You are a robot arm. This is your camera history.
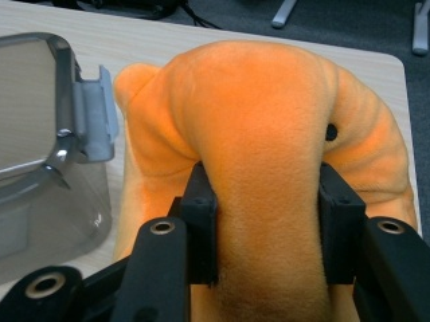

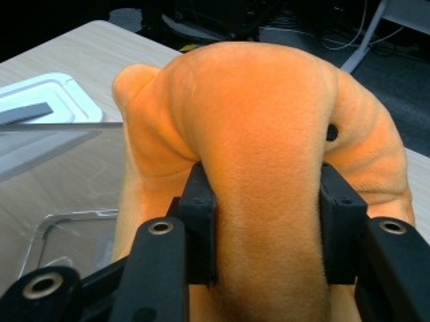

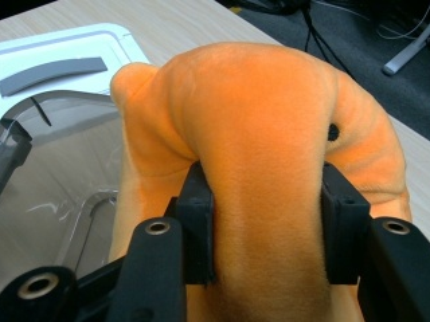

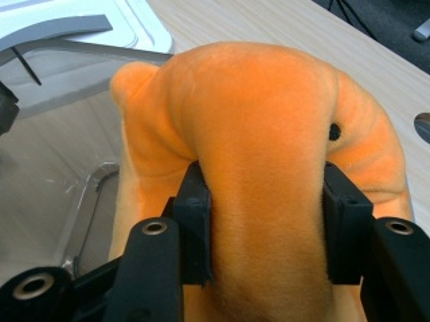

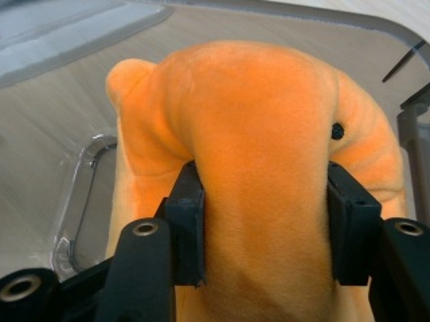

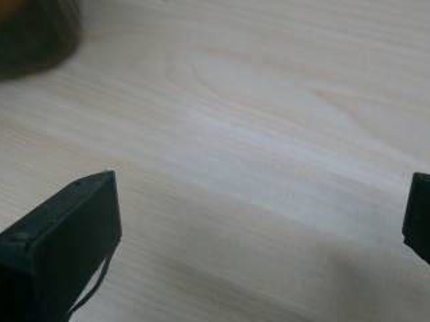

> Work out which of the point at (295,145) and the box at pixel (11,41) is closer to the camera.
point at (295,145)
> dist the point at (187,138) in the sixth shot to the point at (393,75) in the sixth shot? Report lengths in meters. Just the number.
0.116
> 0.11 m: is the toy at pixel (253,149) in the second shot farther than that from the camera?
no
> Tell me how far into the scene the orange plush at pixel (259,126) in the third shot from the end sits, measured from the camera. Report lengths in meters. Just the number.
0.078
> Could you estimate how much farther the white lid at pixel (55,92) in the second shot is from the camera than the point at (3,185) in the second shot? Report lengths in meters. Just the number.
0.168
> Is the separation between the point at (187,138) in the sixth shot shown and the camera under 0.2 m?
yes
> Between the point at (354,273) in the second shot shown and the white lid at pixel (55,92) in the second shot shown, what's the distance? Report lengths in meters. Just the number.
0.531
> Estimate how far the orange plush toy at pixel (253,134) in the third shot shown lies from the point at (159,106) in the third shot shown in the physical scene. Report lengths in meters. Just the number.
0.039
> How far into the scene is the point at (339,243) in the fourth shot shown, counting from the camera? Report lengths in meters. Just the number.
0.073
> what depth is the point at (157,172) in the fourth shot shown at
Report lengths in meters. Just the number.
0.119
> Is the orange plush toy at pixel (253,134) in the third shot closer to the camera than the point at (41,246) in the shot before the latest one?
yes
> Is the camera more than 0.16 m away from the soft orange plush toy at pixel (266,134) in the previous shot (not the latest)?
no
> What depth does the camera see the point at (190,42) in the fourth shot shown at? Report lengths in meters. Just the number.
0.371
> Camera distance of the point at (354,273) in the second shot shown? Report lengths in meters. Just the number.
0.075
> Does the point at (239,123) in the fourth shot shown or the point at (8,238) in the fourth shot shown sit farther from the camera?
point at (8,238) in the fourth shot shown
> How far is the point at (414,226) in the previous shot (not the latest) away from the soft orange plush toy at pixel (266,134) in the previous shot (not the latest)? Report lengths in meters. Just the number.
0.042
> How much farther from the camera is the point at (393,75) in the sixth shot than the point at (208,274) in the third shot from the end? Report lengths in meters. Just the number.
0.073
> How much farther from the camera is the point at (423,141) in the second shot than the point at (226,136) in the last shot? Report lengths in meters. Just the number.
1.216
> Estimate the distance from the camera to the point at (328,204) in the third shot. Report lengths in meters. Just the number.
0.074
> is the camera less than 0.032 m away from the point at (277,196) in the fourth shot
no
